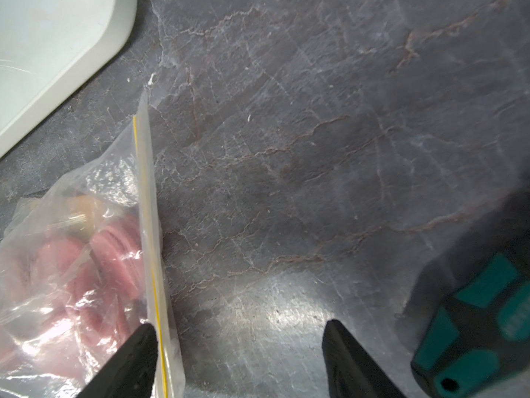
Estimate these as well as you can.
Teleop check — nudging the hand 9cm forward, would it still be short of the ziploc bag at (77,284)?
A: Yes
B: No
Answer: B
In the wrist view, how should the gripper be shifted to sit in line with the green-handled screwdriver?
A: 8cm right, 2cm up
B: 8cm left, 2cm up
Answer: A
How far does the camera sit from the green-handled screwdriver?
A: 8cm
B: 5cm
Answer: A
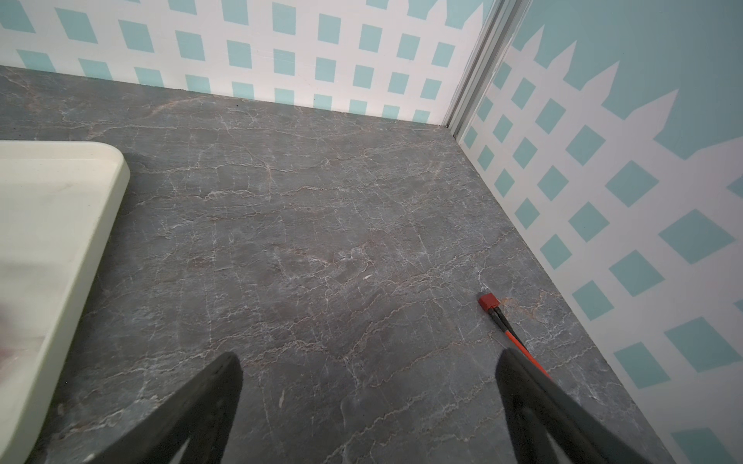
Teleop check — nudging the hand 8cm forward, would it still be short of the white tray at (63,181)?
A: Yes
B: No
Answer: A
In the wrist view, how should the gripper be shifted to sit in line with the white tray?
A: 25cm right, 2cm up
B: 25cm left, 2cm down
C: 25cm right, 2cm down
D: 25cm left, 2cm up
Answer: D
